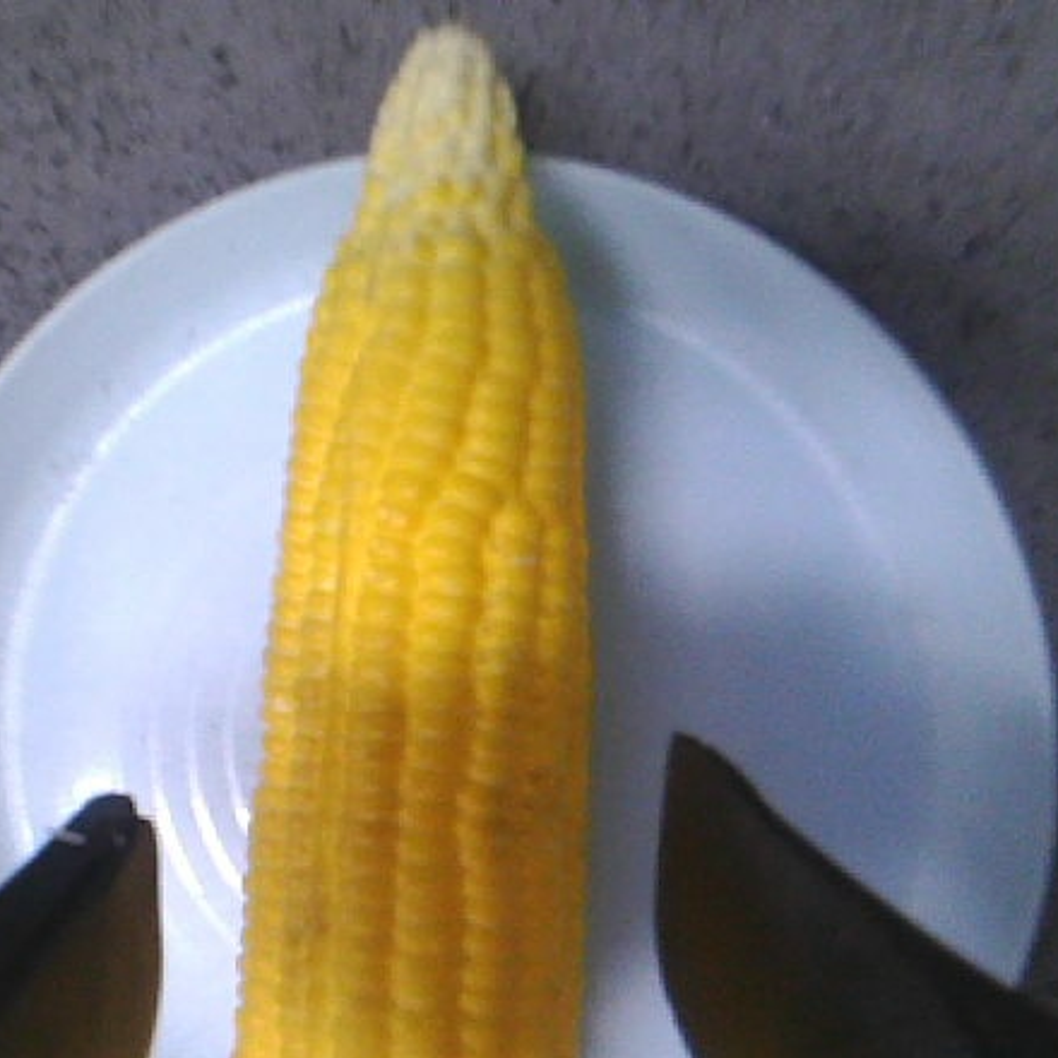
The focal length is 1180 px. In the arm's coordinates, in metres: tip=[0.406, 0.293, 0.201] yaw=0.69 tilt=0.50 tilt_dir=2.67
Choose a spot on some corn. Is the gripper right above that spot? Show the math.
Corn: pixel (417, 835)
Going straight down, the gripper lands at: (477, 825)
Offset right in the image ≈ -0.008 m
Offset up in the image ≈ -0.001 m
Image right, in the arm's axes = (cos(yaw), sin(yaw)) = (cos(0.69), sin(0.69)) = (0.771, 0.637)
Image up, in the arm's axes = (-sin(yaw), cos(yaw)) = (-0.637, 0.771)
Move = offset right × image right + offset up × image up = -0.008 × (0.771, 0.637) + (-0.001) × (-0.637, 0.771) = (-0.006, -0.006) m
Goal = tip + move = (0.406, 0.293) + (-0.006, -0.006) = (0.400, 0.287) m
Length of the move = √((-0.006)² + (-0.006)²) = 0.008 m
Lined up (within 0.02 m)? 0.008 < 0.02, so yes
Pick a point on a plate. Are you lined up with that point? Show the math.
Plate: pixel (813, 590)
Going straight down, the gripper lands at: (477, 825)
Offset right in the image ≈ 0.047 m
Offset up in the image ≈ 0.030 m
Image right, in the arm's axes = (cos(yaw), sin(yaw)) = (cos(0.69), sin(0.69)) = (0.771, 0.637)
Image up, in the arm's axes = (-sin(yaw), cos(yaw)) = (-0.637, 0.771)
Move = offset right × image right + offset up × image up = 0.047 × (0.771, 0.637) + 0.030 × (-0.637, 0.771) = (0.017, 0.053) m
Goal = tip + move = (0.406, 0.293) + (0.017, 0.053) = (0.423, 0.346) m
Length of the move = √(0.017² + 0.053²) = 0.056 m
Lined up (within 0.02 m)? 0.056 ≥ 0.02, so no
